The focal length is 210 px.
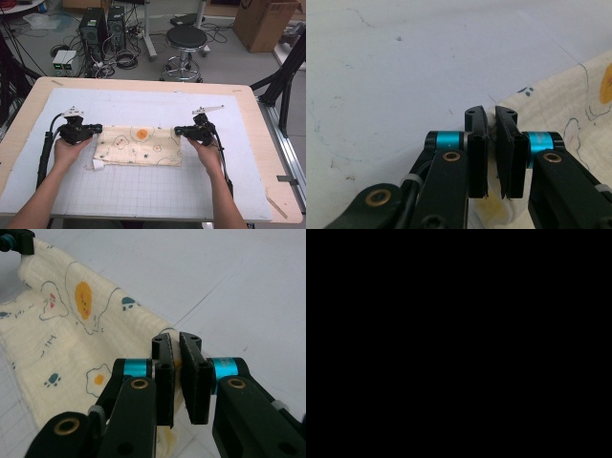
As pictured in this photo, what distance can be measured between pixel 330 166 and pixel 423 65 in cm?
11.3

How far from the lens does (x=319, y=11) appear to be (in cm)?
21.6

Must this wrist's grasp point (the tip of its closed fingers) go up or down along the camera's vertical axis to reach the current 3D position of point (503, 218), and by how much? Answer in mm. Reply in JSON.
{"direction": "down", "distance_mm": 46}

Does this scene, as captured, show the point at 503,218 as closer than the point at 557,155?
No

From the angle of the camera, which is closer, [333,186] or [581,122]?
[333,186]

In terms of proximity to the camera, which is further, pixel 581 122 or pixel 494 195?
pixel 581 122

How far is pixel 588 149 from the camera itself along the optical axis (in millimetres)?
174

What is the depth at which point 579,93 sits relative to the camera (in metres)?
0.163

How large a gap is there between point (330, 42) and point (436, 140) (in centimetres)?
17.3

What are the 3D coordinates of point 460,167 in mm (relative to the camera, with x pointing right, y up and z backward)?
(1, -17, -65)

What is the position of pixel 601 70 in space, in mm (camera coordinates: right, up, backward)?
(123, 39, -174)

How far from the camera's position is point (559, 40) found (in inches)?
10.94

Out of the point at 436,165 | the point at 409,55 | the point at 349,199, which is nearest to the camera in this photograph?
the point at 436,165

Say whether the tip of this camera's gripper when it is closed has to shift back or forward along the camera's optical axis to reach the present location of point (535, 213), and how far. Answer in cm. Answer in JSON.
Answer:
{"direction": "back", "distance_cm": 4.3}

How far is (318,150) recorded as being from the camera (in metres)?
0.136

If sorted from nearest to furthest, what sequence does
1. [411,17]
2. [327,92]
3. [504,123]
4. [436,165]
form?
[436,165], [504,123], [327,92], [411,17]

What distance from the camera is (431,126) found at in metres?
0.162

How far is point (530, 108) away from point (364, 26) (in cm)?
18.7

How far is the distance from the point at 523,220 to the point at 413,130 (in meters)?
0.095

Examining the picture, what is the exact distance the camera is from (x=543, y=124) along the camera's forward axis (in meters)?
0.144

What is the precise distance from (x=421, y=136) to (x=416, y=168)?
84mm

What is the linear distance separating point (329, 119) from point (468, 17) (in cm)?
20.1

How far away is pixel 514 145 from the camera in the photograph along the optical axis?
0.245ft

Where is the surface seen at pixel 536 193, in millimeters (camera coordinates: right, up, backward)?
(26, -27, -68)

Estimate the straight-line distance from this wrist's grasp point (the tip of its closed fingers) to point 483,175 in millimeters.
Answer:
37

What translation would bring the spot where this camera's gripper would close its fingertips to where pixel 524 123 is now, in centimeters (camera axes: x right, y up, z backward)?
(2.8, 0.2, -2.0)

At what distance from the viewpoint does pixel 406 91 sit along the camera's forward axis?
0.176 meters
